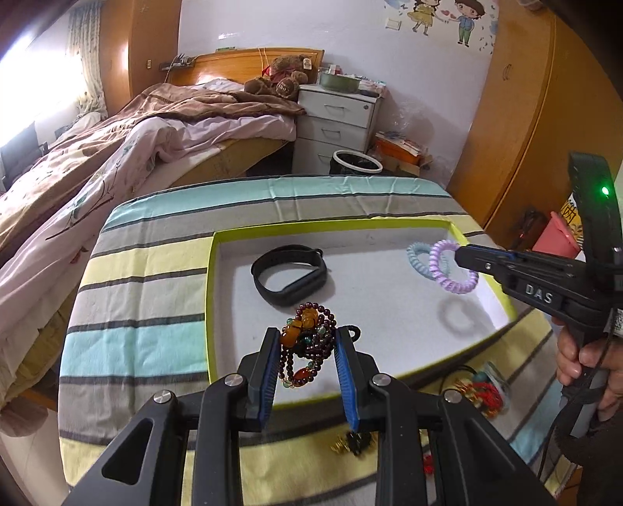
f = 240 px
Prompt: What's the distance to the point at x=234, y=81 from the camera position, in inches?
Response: 51.4 inches

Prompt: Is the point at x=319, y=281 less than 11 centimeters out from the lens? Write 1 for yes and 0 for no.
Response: 0

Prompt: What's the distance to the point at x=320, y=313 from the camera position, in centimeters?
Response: 12.3 centimeters

